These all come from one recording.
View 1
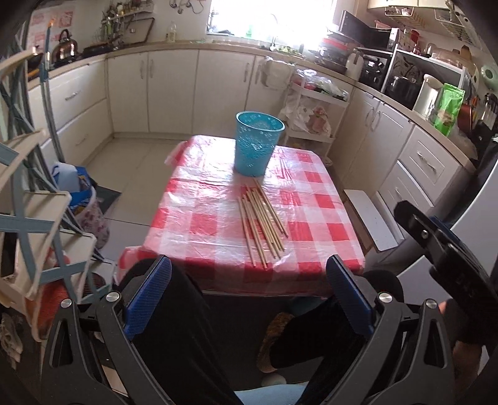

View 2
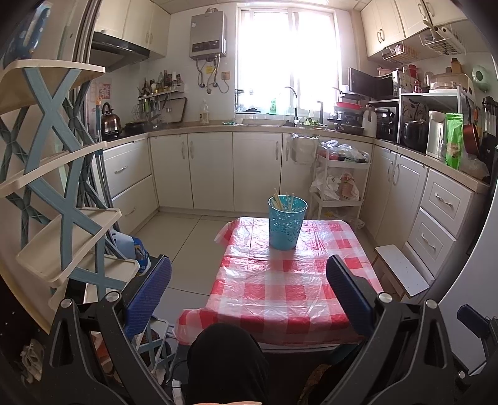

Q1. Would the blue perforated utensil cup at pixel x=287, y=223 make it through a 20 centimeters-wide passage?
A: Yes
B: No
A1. A

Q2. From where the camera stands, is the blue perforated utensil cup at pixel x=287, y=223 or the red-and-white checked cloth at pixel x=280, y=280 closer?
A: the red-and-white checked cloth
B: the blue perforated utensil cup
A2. A

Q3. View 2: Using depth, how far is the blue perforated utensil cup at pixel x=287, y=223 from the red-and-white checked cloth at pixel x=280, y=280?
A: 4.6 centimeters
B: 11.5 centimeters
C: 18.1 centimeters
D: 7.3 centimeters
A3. C

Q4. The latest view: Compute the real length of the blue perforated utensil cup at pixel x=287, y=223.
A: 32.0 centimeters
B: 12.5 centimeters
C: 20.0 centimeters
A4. C

